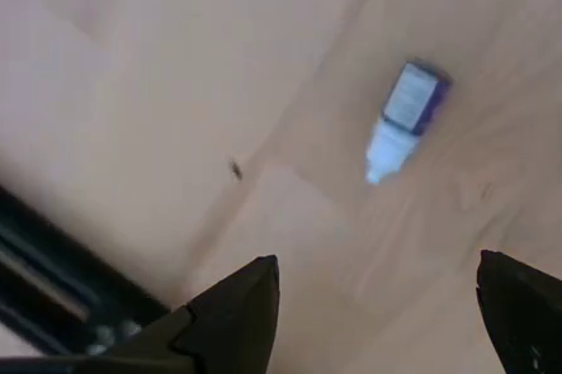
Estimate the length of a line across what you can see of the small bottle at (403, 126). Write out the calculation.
Real size: about 1.7 cm
Edge pixels: (380, 115), (420, 135)
Size in pixels = sqrt((420 - 380)^2 + (135 - 115)^2) = 45 px
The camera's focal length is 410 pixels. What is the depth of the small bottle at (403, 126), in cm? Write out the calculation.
Distance from the camera = focal length * real size / size in pixels = 410 * 1.7 / 45 = 15.5 cm
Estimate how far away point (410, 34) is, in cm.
16.3
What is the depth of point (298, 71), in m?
0.179
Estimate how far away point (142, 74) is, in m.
0.197
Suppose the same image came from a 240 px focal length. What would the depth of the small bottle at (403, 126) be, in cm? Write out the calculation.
Distance from the camera = focal length * real size / size in pixels = 240 * 1.7 / 45 = 9.1 cm
